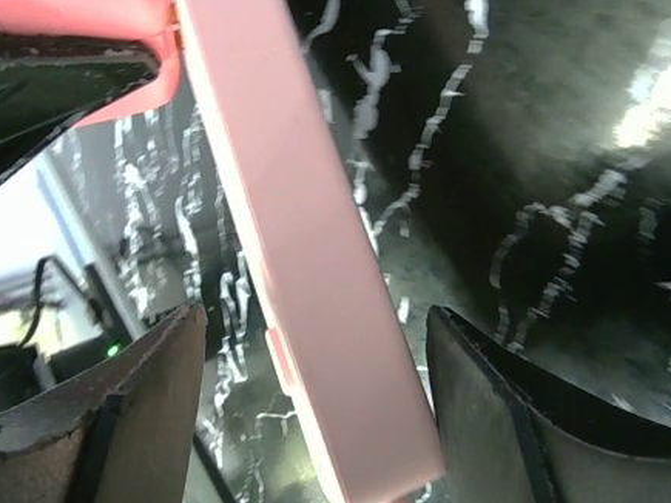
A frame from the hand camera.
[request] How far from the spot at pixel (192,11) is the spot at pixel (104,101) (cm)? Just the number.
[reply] 4.2
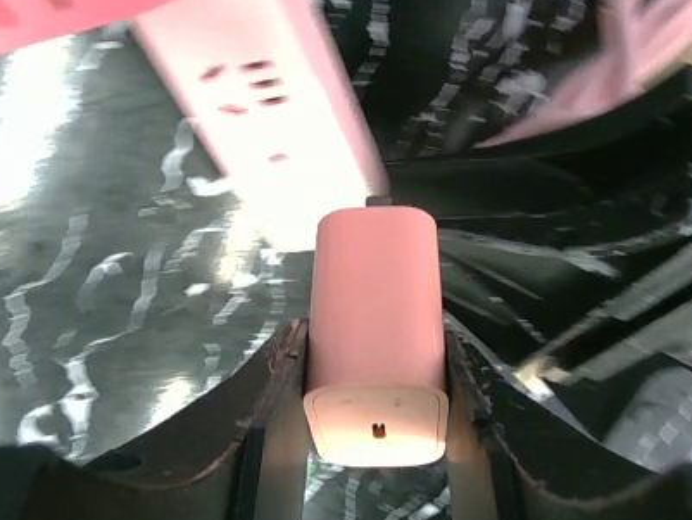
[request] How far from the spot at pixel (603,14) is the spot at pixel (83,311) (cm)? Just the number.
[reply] 26.0
